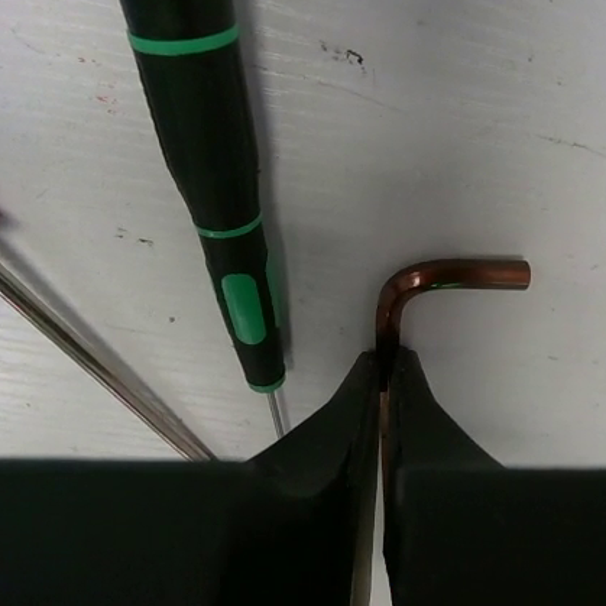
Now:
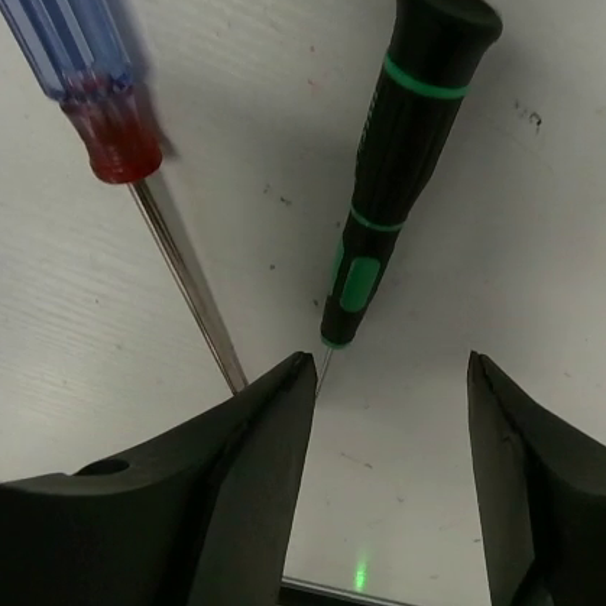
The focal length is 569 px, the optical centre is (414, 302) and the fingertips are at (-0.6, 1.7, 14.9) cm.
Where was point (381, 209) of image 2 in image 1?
[213, 212]
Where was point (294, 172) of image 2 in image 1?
[139, 207]
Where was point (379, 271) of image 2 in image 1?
[259, 287]
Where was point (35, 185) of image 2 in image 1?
out of view
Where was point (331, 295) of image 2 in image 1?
[230, 332]
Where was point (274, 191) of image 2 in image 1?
[130, 234]
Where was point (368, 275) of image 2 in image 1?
[248, 296]
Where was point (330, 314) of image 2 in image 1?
[243, 354]
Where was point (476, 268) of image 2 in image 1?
[384, 256]
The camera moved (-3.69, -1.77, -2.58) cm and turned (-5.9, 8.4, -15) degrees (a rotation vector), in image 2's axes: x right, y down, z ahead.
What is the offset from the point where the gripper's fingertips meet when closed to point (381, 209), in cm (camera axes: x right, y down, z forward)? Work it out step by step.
In image 1: (213, 212)
Lens distortion: small
Corrected for the turn = (213, 212) rotated by (5.9, -8.4, 15) degrees = (149, 78)
Parallax in x = 149 - 381 = -232 px
Pixels from centre = 149 - 414 = -265 px
Depth = (focal length × move right - pixels from centre × move ahead) / parallax = (569 × (-3.69) - (-265) × (-2.58)) / (-232) = (-2099.61 - 683.7) / (-232) = -2783.31 / (-232) = 12.0 cm
Right of the camera = (x - centre x) × depth / focal length = (381 - 414) × 12.0 / 569 = -0.7 cm
Down from the camera = (y - centre y) × depth / focal length = (209 - 302) × 12.0 / 569 = -2.0 cm
Offset = (right, down, depth) - fingertips = (-0.7, -2.0, 12.0) - (-0.6, 1.7, 14.9) = (-0.1, -3.7, -2.9) cm
Is that point where the fingertips would close? no
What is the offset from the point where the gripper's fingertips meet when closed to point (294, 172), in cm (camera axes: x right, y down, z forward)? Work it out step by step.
In image 1: (139, 207)
Lens distortion: small
Corrected for the turn = (139, 207) rotated by (5.9, -8.4, 15) degrees = (65, 47)
Parallax in x = 65 - 294 = -229 px
Pixels from centre = 65 - 414 = -349 px
Depth = (focal length × move right - pixels from centre × move ahead) / parallax = (569 × (-3.69) - (-349) × (-2.58)) / (-229) = (-2099.61 - 900.42) / (-229) = -3000.03 / (-229) = 13.1 cm
Right of the camera = (x - centre x) × depth / focal length = (294 - 414) × 13.1 / 569 = -2.8 cm
Down from the camera = (y - centre y) × depth / focal length = (172 - 302) × 13.1 / 569 = -3.0 cm
Offset = (right, down, depth) - fingertips = (-2.8, -3.0, 13.1) - (-0.6, 1.7, 14.9) = (-2.2, -4.7, -1.8) cm
Is that point where the fingertips would close? no
